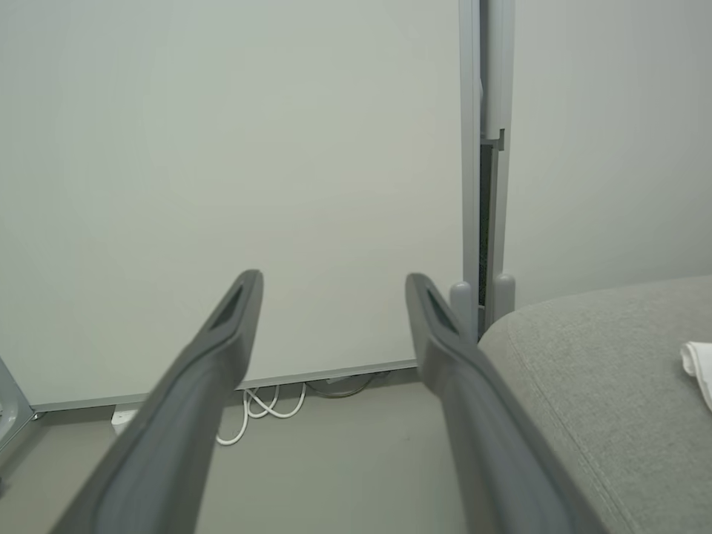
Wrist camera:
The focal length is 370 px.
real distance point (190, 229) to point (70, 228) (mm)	206
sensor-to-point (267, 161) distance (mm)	567
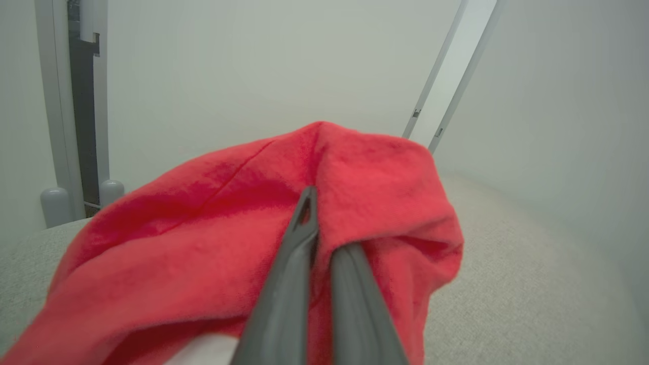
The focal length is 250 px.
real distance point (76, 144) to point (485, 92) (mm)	1208
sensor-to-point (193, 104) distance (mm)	502
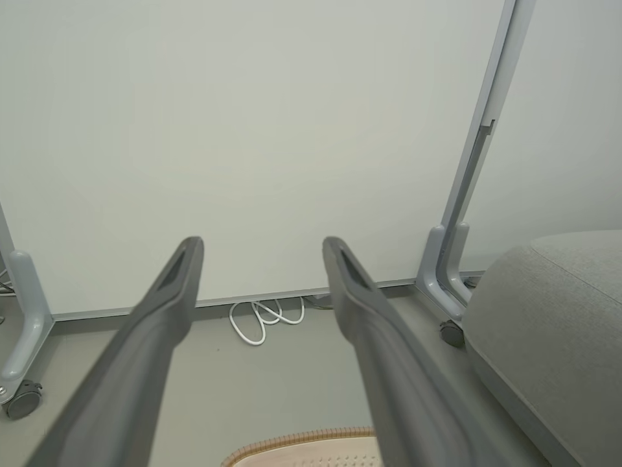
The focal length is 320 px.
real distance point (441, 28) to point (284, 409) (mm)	790
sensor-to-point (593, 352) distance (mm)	459
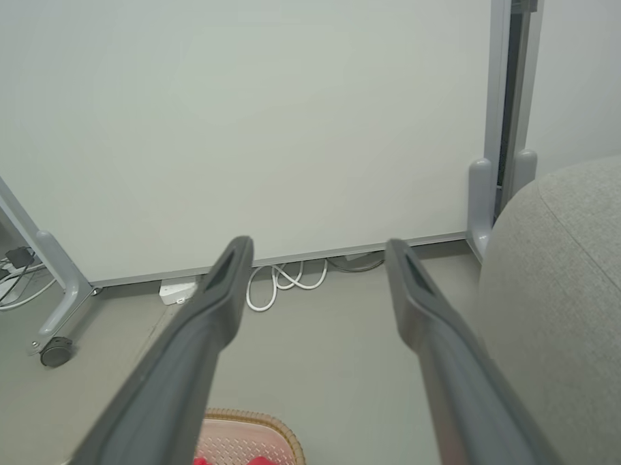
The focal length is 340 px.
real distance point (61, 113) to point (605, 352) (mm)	812
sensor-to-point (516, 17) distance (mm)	478
